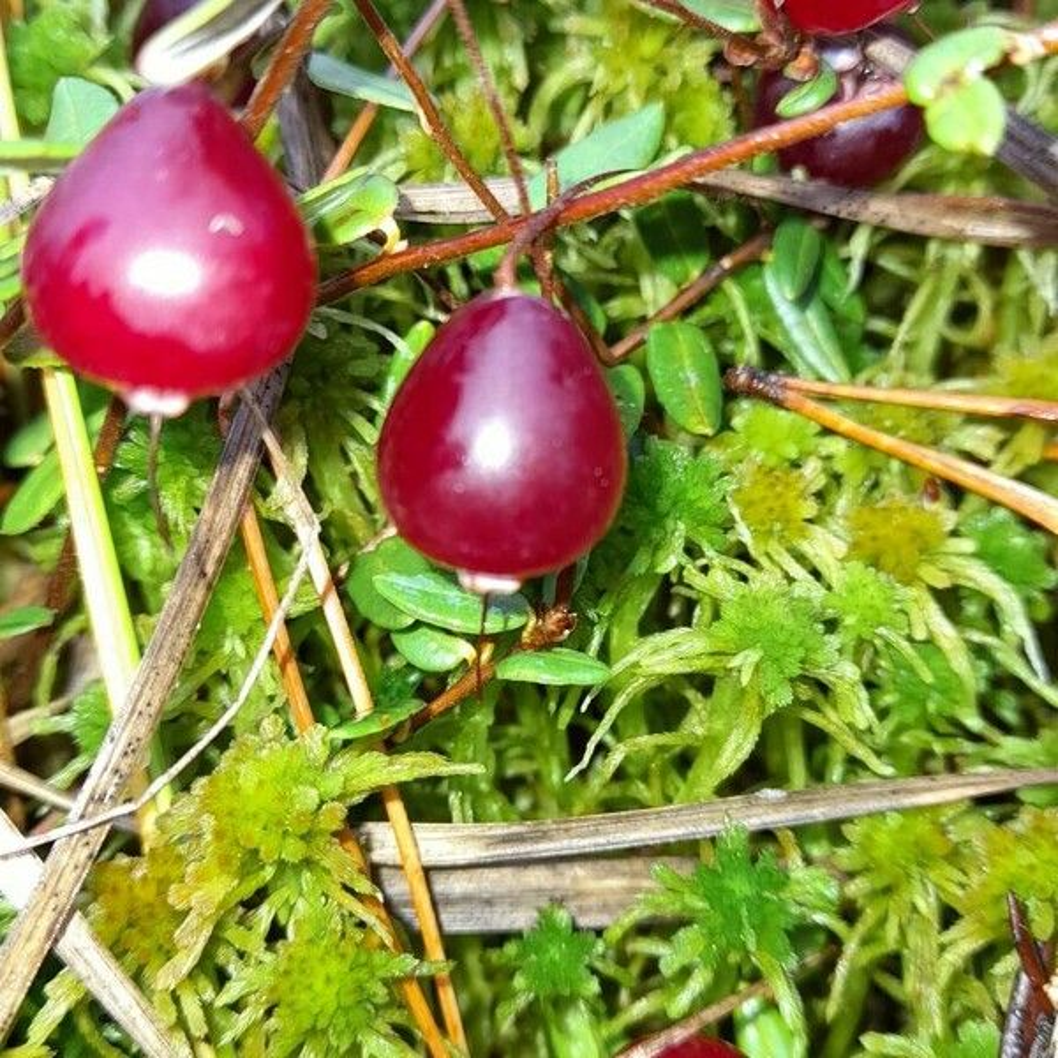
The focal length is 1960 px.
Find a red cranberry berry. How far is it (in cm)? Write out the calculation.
Position in the image: (168, 254)
Endpoints: (168, 409), (171, 89)
Size in pixels = √((171 - 168)² + (409 - 89)²) = 320 px
Physical size ≈ 1.2 cm
Distance = focal length · physical size / size in pixels = 1960 · 1.2 / 320 = 7.3 cm
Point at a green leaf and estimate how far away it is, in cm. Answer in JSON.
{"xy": [450, 603], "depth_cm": 8.9}
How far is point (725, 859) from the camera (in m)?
0.091
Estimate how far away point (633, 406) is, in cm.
9.3
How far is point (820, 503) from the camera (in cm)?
9.9
